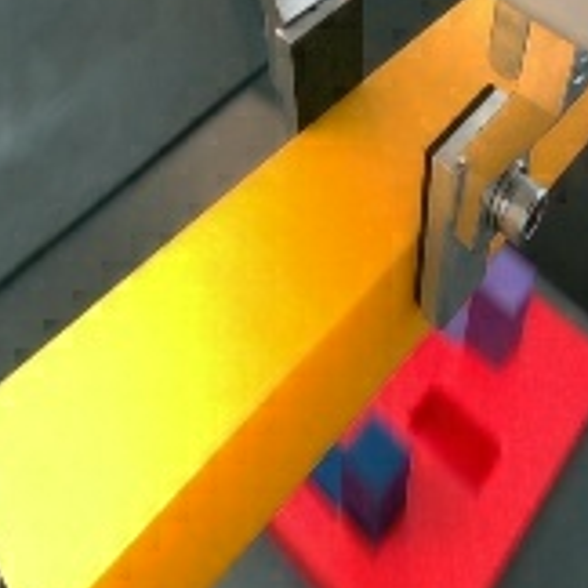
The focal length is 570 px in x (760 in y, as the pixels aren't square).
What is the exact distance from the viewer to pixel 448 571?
333 millimetres

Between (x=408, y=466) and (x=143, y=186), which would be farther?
(x=143, y=186)

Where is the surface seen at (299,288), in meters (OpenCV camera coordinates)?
(0.002, -0.001, 0.128)

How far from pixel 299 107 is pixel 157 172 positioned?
1.547 feet

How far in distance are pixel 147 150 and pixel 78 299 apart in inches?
5.60

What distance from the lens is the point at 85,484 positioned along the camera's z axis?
0.354 ft

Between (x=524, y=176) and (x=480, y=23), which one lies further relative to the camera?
(x=480, y=23)

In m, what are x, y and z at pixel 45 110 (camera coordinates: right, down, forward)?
(-0.231, -0.128, 0.565)

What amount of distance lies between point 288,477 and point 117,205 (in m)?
0.490

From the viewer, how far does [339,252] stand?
0.436ft

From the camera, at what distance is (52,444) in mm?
112

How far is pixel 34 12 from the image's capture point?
1.847 feet

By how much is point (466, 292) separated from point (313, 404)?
1.76 inches

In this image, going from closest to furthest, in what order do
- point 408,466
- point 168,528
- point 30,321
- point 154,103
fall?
point 168,528, point 408,466, point 30,321, point 154,103

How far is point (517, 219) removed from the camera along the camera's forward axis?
0.113 metres

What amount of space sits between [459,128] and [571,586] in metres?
0.346

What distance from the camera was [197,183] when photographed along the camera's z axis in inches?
23.18

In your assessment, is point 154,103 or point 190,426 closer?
point 190,426

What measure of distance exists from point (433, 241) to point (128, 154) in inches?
20.36

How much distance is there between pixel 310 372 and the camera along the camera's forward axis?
0.124 m

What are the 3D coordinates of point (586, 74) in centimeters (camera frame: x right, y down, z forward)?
(5.8, -3.3, 10.9)

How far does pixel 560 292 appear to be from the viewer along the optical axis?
481 mm

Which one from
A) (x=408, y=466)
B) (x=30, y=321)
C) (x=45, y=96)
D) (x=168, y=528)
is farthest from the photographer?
(x=45, y=96)
